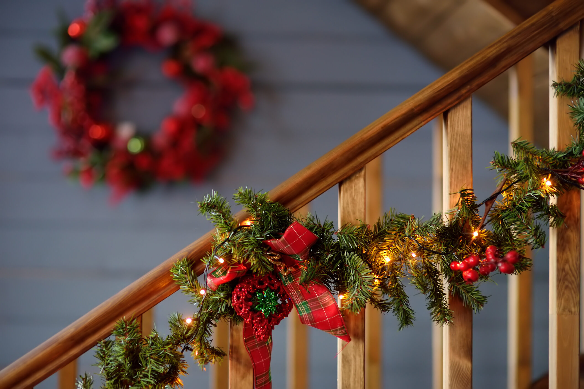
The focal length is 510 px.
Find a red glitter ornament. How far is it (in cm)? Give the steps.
Location: (248, 302)
Endpoints: (248, 275), (271, 334)
Apparent span = sqrt((271 - 248)**2 + (334 - 275)**2) = 63 px
True span ~ 9.0 cm
Depth = focal length * true span / apparent span = 510 * 9.0 / 63 = 72.9 cm
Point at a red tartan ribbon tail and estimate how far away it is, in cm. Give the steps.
Location: (309, 295)
Endpoints: (286, 228), (344, 340)
Apparent span = sqrt((344 - 286)**2 + (340 - 228)**2) = 126 px
True span ~ 18.1 cm
Depth = focal length * true span / apparent span = 510 * 18.1 / 126 = 73.3 cm
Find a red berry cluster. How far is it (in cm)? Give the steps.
Location: (486, 264)
Endpoints: (450, 268), (518, 257)
Apparent span = sqrt((518 - 450)**2 + (268 - 257)**2) = 69 px
True span ~ 9.7 cm
Depth = focal length * true span / apparent span = 510 * 9.7 / 69 = 71.7 cm
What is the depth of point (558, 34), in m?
0.808
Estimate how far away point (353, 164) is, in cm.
78.3
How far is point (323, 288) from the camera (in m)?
0.734
